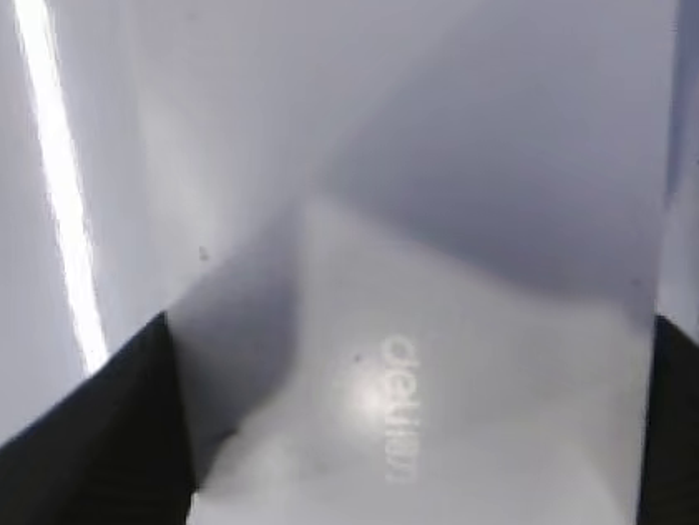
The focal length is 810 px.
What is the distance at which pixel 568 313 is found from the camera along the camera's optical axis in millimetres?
96

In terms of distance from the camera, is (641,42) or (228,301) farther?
(228,301)

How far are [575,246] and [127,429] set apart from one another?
54mm

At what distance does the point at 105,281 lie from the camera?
0.216 m

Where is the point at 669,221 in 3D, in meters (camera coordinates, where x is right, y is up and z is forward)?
(0.069, 0.009, 0.171)

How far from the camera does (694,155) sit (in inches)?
6.44

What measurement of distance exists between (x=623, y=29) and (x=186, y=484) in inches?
3.11

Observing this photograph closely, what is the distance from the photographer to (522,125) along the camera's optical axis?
0.285ft

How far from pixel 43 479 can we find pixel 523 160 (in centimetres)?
5.8

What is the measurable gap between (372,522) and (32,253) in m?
0.138

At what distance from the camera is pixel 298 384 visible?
0.106m

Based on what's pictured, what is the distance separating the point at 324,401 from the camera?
10.7cm

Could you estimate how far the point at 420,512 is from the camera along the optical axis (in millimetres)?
113

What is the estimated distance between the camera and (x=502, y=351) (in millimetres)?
99

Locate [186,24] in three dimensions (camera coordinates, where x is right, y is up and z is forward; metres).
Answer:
(-0.018, 0.026, 0.088)

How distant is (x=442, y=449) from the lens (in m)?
0.108

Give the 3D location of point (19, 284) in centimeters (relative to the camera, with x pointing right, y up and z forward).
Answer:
(-8.6, -0.5, 22.4)

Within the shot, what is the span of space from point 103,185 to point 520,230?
13.8 centimetres

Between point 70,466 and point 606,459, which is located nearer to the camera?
point 70,466
